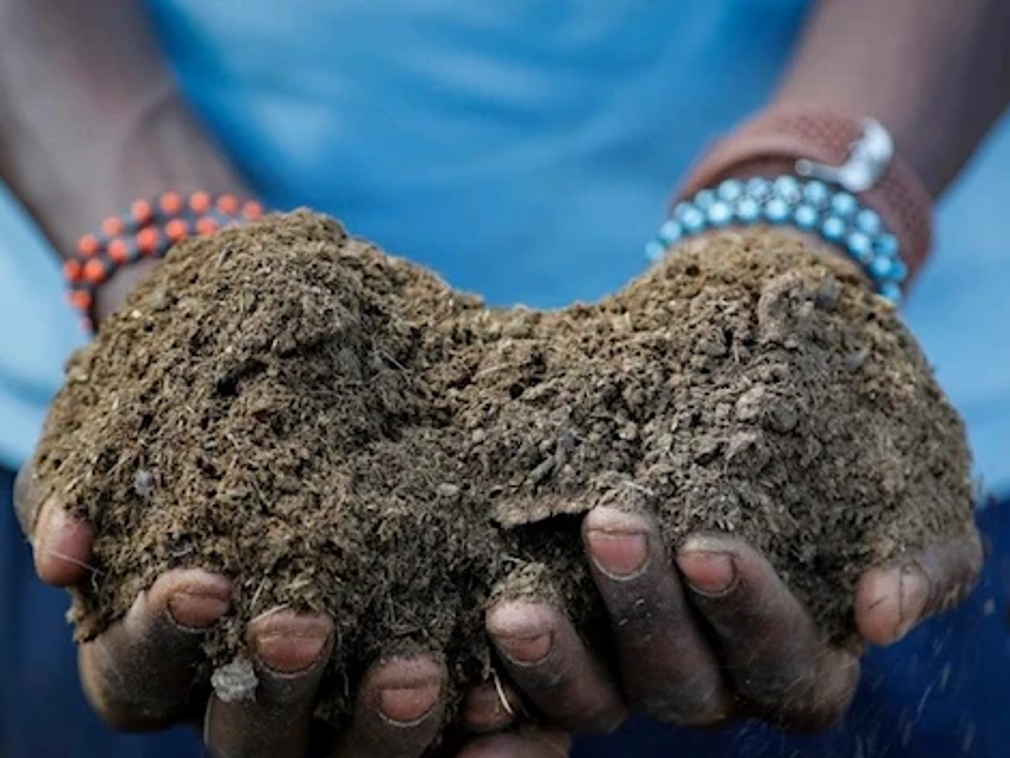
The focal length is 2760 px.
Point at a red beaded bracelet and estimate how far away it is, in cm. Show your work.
Pixel: (147, 239)
Endpoints: (67, 278), (252, 200)
Size in pixels = √((252 − 67)² + (278 − 200)²) = 201 px
True size ≈ 5.7 cm
Depth = focal length × true size / size in pixels = 2760 × 5.7 / 201 = 78.3 cm
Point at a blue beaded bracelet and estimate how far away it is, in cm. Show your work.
Pixel: (794, 213)
Endpoints: (675, 207), (897, 241)
Size in pixels = √((897 − 675)² + (241 − 207)²) = 225 px
True size ≈ 6.3 cm
Depth = focal length × true size / size in pixels = 2760 × 6.3 / 225 = 77.3 cm
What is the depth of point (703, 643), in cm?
69.9
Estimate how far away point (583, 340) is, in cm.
72.1
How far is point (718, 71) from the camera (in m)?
0.84
